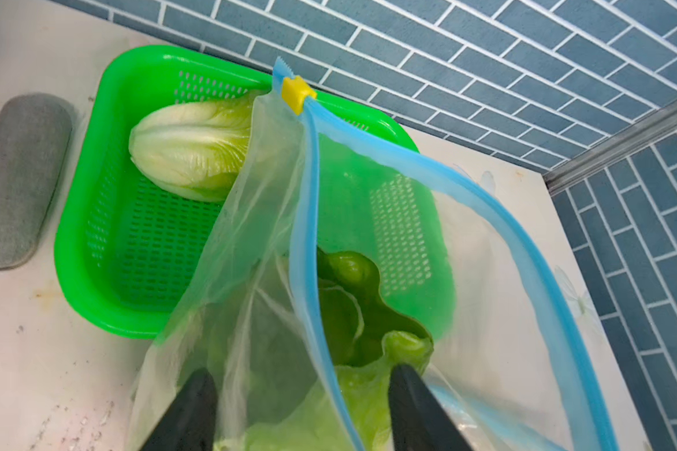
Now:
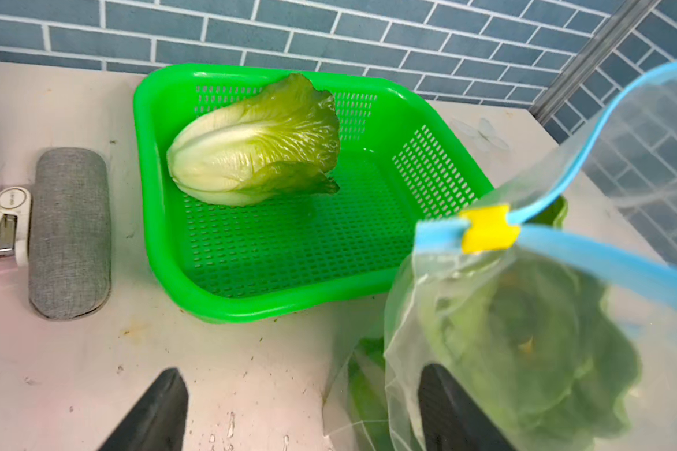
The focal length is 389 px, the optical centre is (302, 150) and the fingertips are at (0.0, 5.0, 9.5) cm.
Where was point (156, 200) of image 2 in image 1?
[84, 188]
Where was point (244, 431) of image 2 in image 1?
[117, 422]
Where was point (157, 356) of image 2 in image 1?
[60, 326]
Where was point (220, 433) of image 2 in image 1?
[93, 418]
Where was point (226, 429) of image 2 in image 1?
[100, 416]
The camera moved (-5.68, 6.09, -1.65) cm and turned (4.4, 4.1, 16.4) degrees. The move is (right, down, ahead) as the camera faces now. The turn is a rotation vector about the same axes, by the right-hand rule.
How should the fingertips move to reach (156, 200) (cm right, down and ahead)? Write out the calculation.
Match in image 1: (84, 188)
Lens distortion: small
With the camera's turn undone = (84, 188) rotated by (-4.4, -4.1, -16.4) degrees = (68, 289)
Shift in y = 289 - 200 = 89 px
Pixels from centre = 289 - 150 = 139 px
Depth = (focal length × move down - pixels from centre × move ahead) / shift = (389 × 6.09 - 139 × (-1.65)) / 89 = (2369.01 - (-229.35)) / 89 = 2598.36 / 89 = 29.2 cm
Right of the camera ≈ -10.9 cm
Down from the camera ≈ 3.4 cm
From the fingertips = (right, down, depth) - fingertips = (-10.9, 3.4, 29.2) - (0.0, 5.0, 9.5) = (-10.9, -1.6, 19.7) cm
If I closed now, would that point be between the fingertips? no
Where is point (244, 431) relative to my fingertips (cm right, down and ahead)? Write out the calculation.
Match in image 1: (117, 422)
Lens distortion: small
With the camera's turn undone = (117, 422) rotated by (-4.4, -4.1, -16.4) degrees = (167, 529)
Shift in y = 529 - 431 = 98 px
Pixels from centre = 529 - 150 = 379 px
Depth = (focal length × move down - pixels from centre × move ahead) / shift = (389 × 6.09 - 379 × (-1.65)) / 98 = (2369.01 - (-625.35)) / 98 = 2994.36 / 98 = 30.6 cm
Right of the camera ≈ -4.5 cm
Down from the camera ≈ 20.6 cm
From the fingertips = (right, down, depth) - fingertips = (-4.5, 20.6, 30.6) - (0.0, 5.0, 9.5) = (-4.5, 15.6, 21.1) cm
If I closed now, would that point be between the fingertips? no
